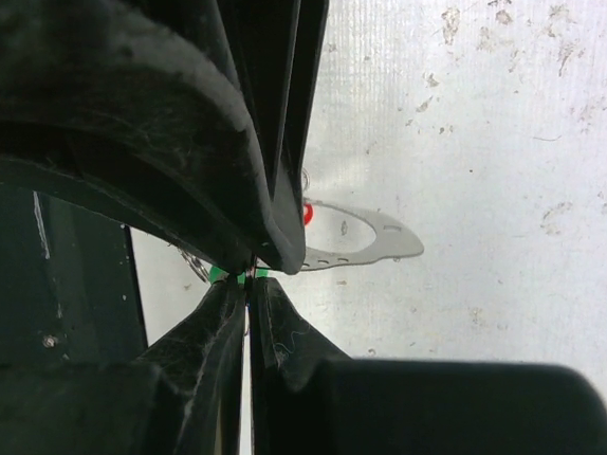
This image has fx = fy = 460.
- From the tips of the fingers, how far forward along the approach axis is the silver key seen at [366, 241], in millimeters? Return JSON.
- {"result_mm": 121}
